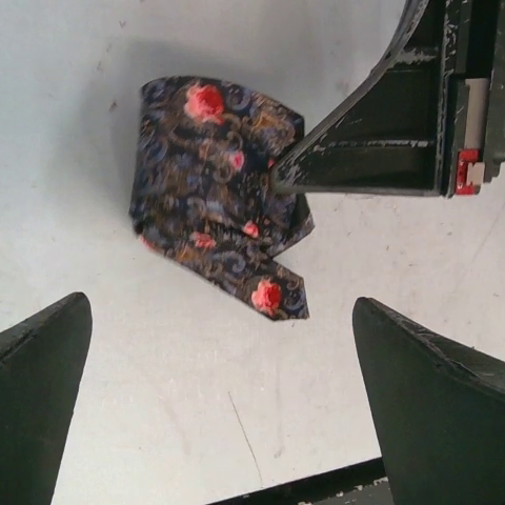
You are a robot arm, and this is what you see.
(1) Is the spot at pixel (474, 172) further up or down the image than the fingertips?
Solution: Up.
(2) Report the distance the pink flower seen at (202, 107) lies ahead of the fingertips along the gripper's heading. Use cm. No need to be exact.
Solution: 11 centimetres.
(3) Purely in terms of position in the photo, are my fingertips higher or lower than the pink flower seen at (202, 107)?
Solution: Lower.
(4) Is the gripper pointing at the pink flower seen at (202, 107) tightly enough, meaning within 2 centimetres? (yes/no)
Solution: Yes.
